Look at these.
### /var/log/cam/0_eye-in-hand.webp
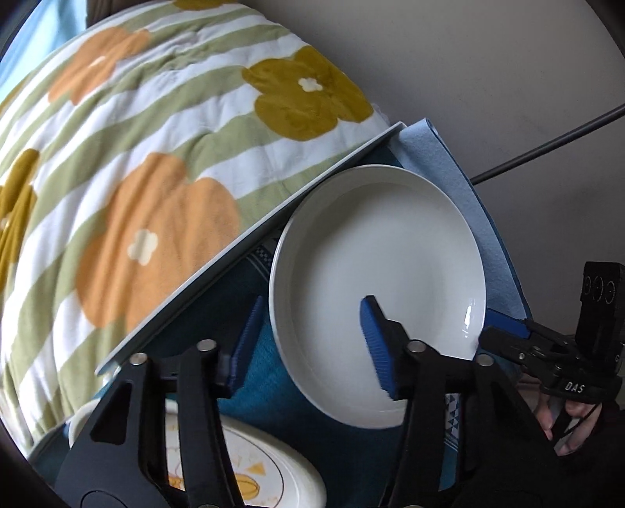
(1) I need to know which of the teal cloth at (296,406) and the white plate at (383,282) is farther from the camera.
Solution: white plate
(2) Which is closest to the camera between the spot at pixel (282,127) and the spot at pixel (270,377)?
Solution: spot at pixel (270,377)
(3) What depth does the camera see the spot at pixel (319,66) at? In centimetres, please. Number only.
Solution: 41.5
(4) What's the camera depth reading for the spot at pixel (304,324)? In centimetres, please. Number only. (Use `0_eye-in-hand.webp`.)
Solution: 13.2
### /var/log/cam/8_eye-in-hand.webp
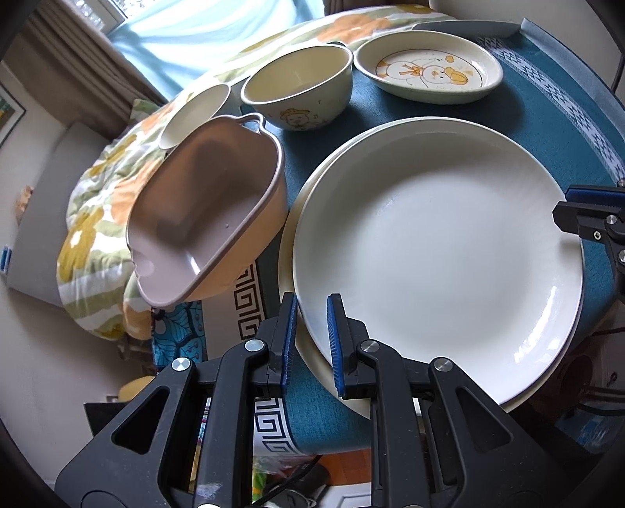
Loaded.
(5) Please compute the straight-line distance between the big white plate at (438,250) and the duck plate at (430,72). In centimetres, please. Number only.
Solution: 21.4
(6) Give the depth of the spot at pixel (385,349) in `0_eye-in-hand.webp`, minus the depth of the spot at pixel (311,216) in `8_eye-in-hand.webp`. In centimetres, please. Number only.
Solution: -6.2
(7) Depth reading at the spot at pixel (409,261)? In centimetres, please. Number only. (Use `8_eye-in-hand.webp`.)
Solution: 13.4
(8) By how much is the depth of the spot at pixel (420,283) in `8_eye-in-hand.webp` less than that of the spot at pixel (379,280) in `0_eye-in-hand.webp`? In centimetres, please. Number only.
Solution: 3.2
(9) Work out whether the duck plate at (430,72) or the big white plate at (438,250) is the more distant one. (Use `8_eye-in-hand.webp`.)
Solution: duck plate
